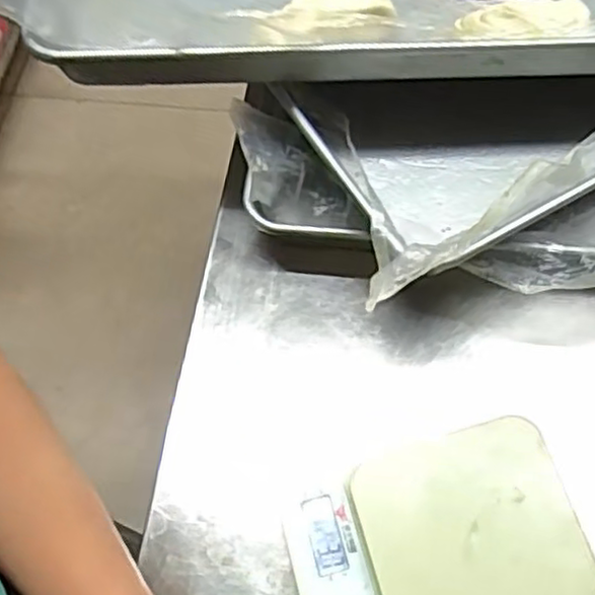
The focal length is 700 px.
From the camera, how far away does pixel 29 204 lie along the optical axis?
1779mm

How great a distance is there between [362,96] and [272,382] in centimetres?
23.6

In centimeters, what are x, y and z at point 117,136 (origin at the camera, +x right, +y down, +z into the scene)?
(-43.1, -38.2, 179.8)

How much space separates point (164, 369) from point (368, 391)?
110.6 cm

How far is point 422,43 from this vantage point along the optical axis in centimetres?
49.7

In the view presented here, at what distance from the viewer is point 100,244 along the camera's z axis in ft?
5.551

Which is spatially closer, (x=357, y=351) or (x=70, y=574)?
(x=70, y=574)

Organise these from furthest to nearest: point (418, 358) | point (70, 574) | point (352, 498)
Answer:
point (418, 358), point (352, 498), point (70, 574)

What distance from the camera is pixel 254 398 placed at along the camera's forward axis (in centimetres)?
53.8

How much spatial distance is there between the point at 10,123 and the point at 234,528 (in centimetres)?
171.1

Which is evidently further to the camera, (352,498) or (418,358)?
(418,358)

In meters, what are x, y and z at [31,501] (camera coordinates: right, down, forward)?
(-0.138, 0.108, 0.373)

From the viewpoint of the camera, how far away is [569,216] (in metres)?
0.595

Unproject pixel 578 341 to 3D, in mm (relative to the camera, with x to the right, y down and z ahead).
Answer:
(225, 36, 542)

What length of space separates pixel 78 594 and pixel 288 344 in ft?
0.809

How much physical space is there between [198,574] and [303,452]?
11.1 cm

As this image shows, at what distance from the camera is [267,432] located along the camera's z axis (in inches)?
20.54

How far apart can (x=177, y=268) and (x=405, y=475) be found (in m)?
1.228

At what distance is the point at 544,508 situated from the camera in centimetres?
44.2

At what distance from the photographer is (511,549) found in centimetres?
43.8

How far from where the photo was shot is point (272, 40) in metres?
0.505

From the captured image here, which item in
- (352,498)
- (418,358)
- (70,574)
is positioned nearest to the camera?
(70,574)
